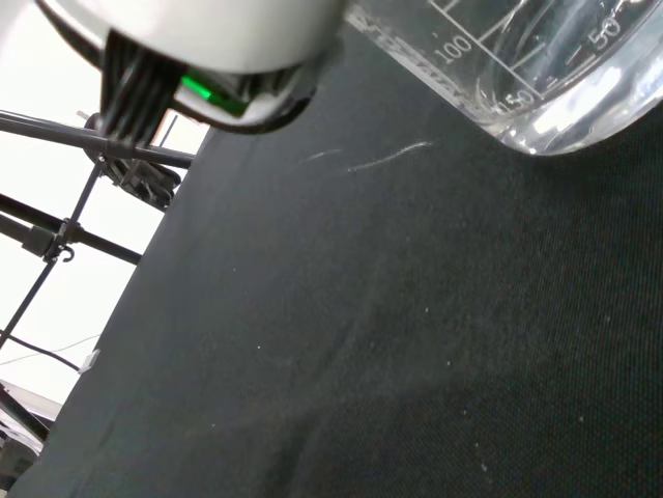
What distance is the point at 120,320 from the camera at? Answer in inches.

20.6

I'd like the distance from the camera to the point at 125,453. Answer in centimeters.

30.5

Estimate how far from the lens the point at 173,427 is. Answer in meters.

0.267

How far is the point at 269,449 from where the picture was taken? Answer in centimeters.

18.3

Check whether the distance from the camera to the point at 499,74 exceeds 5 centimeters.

Yep.

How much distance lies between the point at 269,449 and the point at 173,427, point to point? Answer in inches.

3.9

